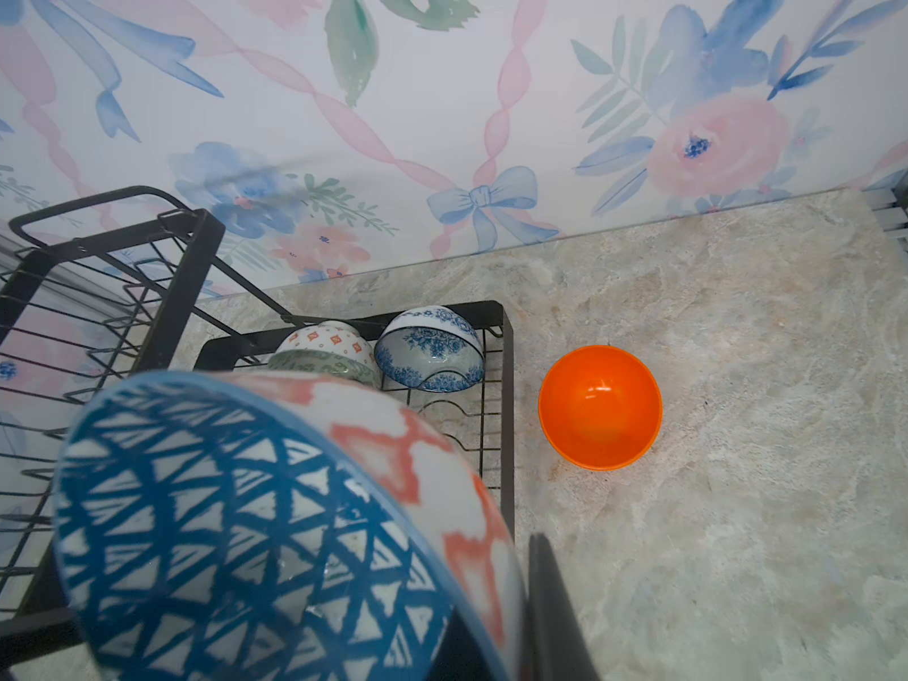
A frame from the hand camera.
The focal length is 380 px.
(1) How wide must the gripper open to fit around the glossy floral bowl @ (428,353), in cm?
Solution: 11.4 cm.
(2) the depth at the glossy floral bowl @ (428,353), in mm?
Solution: 459 mm.
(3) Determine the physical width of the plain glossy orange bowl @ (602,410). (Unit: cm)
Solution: 11.4 cm.
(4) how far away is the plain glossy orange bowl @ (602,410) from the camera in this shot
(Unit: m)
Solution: 0.382 m.
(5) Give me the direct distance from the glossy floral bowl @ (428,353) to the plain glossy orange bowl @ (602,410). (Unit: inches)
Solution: 8.3 in.
